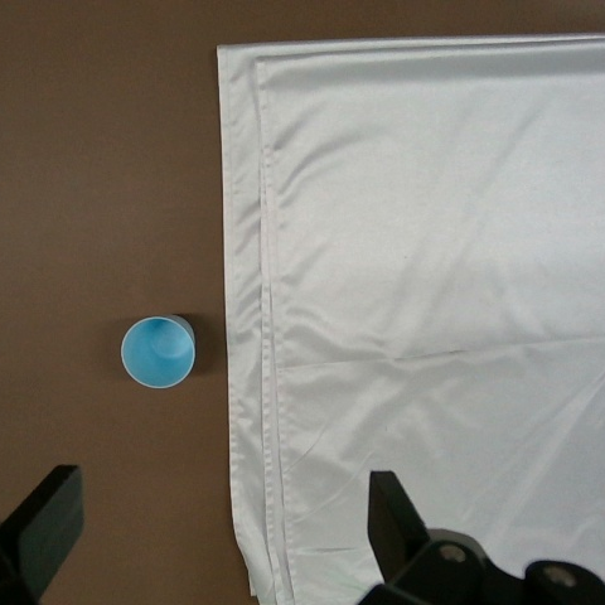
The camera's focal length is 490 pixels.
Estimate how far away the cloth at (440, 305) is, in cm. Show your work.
Real span ≈ 59.1 cm
Edges: (437, 39), (444, 525)
Span in the image = √((444 − 437)² + (525 − 39)²) = 486 px
Depth = focal length × real span ÷ span in the image = 490 × 59.1 ÷ 486 = 59.6 cm
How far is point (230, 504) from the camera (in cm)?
61.9
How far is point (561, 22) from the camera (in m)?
0.546
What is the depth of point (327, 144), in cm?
56.2
